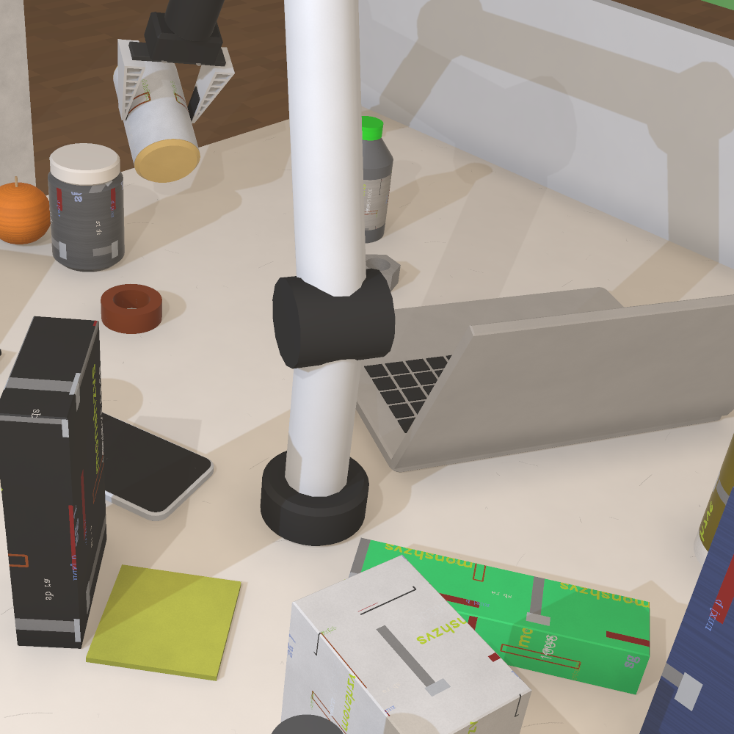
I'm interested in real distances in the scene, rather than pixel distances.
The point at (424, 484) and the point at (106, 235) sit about 39.6 cm from each other.
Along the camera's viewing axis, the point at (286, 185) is 124.6 cm out.
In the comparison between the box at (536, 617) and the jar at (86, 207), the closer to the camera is the box.
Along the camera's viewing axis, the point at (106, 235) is 103.2 cm out.
